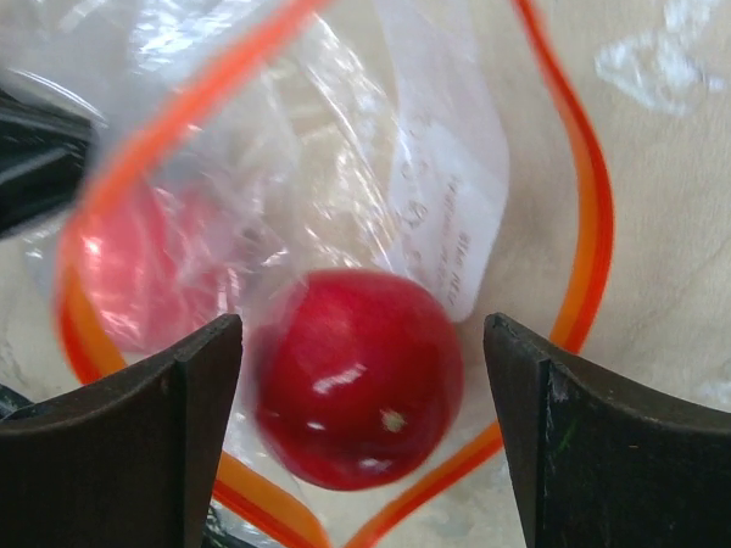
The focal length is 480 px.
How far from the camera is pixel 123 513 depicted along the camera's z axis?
0.08 metres

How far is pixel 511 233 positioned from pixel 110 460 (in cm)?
14.8

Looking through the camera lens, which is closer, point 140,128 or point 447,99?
point 447,99

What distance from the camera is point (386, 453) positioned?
0.457 feet

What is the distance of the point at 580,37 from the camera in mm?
159

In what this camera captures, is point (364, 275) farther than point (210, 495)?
Yes

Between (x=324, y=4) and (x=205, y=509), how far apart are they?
19.5 centimetres

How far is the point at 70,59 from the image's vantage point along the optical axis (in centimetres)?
29.1

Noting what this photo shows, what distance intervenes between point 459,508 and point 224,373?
0.430 ft

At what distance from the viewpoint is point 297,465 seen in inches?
5.73

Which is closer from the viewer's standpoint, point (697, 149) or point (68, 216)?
point (697, 149)

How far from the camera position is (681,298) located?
0.510 ft

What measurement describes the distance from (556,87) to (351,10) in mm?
91

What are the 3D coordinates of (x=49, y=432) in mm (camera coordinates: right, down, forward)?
(-40, 20, 60)

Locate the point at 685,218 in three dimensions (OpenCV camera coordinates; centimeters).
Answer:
(10.3, -1.8, 15.2)

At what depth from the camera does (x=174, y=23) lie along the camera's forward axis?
246 millimetres

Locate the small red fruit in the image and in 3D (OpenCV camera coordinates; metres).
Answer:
(358, 376), at (-0.002, 0.029, 0.137)

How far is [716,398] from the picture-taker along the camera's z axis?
15.4 centimetres
